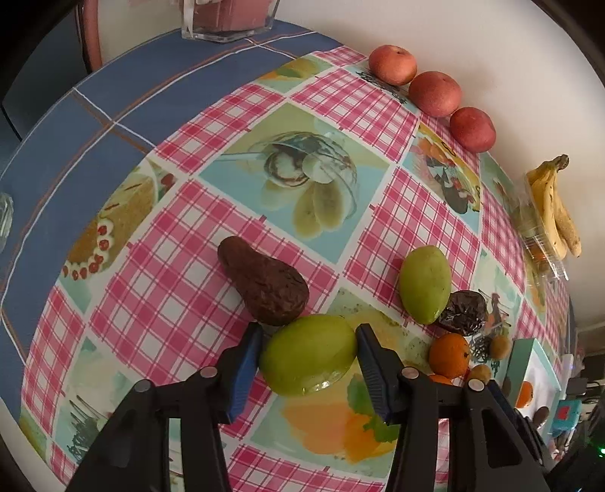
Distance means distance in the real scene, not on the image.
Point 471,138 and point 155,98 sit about 395 mm from each other.
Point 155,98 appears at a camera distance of 147 mm.
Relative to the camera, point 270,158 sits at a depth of 159 mm.
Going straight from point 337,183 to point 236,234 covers 86 mm.
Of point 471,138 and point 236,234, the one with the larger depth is point 471,138.
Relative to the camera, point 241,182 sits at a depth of 148 mm.
